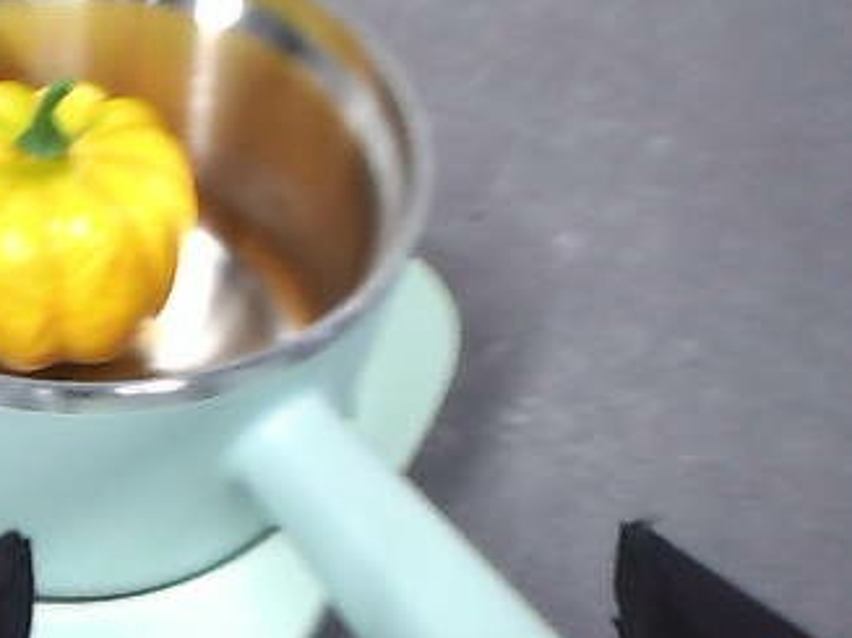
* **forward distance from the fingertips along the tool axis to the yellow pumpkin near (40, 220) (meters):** 0.180
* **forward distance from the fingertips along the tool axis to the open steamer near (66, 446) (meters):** 0.104
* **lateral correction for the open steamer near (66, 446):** left
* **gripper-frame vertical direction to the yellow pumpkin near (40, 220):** down
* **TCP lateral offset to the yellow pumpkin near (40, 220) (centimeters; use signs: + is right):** -7.2
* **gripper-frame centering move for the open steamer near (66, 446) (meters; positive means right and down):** (-0.052, 0.043)
